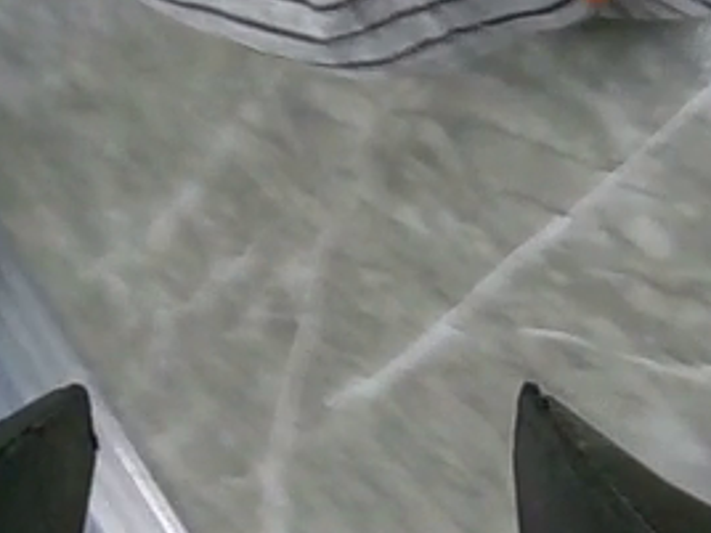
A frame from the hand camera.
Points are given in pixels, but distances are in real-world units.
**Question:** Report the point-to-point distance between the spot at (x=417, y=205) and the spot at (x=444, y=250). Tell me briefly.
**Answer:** Close to 0.012 metres.

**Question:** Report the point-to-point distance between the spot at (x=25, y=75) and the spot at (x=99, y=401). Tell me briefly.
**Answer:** Close to 0.129 metres.

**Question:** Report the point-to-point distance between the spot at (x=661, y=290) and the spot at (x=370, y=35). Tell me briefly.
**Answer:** Close to 0.069 metres.

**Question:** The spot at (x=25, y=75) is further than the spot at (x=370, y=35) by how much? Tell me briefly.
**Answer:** Roughly 0.232 metres.

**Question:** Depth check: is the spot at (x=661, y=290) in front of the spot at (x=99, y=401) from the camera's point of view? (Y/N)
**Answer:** Y

